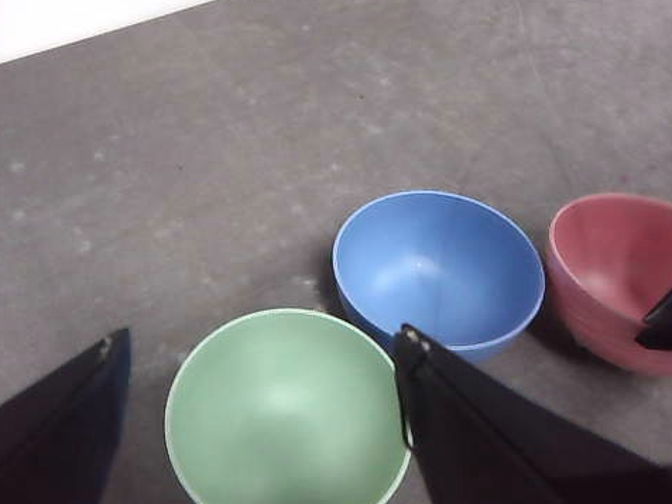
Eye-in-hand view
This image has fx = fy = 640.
how much further does the gripper need to advance to be level with the blue bowl at (x=432, y=260)
Measure in metres. Reply in plain English.

0.372 m.

Where does the blue bowl at (x=432, y=260) sit laterally compared with the fingertips, in metres? Reply in plain English.

Just about 0.141 m right.

What offset, measured in the gripper's frame, separates the fingertips from the green bowl at (x=288, y=451), in metres? Reply in plain English.

The fingertips need to go 0.017 m right, 0.233 m down and 0.243 m forward.

